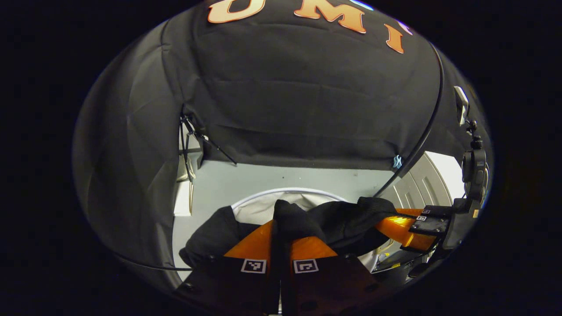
depth from camera for the grey floor at (264, 179)
Measure in mm. No need to be exact. -> 844
Distance between the surface at (351, 182) and the grey floor at (264, 179) please
Measure in mm. No need to be exact. -> 599
Depth-wise, which is further back, the surface at (357, 191) or the surface at (178, 202)? -> surface at (357, 191)
The surface at (351, 182) further away than the surface at (296, 250)? (yes/no) -> Yes
The surface at (309, 153) closer than the surface at (210, 67)? (yes/no) -> No
Tell me how far into the scene the surface at (315, 156) sits, measured from the camera. Measure in mm. No need to be exact. -> 872
What distance separates the surface at (178, 202) from the surface at (210, 67), in mm? No need to be exact. -> 865
